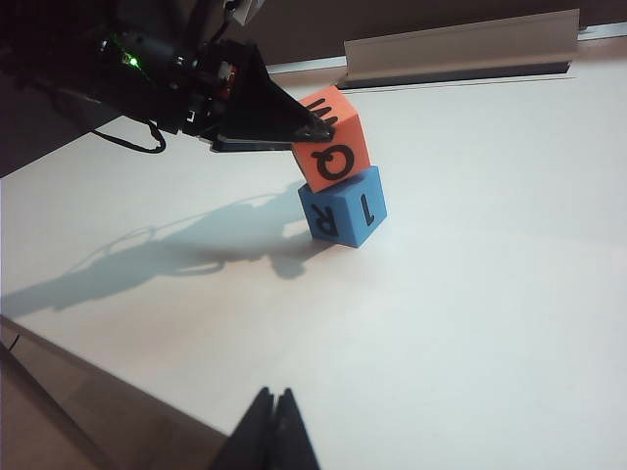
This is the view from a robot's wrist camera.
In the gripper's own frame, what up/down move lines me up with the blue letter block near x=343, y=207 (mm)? 84 mm down
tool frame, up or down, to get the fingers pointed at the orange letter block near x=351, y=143 down
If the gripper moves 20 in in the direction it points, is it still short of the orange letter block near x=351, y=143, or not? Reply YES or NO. NO
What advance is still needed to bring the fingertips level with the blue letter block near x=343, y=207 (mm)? 248 mm
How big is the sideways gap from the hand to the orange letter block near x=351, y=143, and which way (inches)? 1.1 in to the right
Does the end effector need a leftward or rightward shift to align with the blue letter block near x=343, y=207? right
